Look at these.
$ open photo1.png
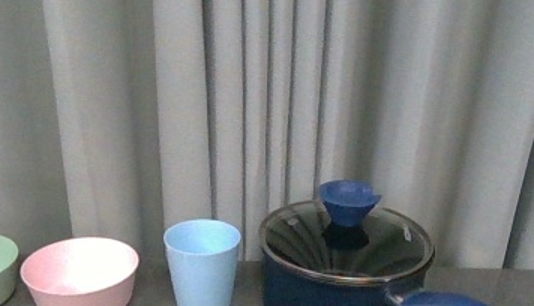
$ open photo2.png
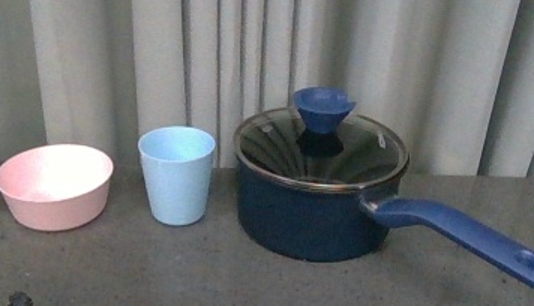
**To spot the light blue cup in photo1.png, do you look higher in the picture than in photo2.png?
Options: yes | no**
no

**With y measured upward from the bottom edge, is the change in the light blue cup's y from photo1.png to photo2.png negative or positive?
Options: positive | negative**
positive

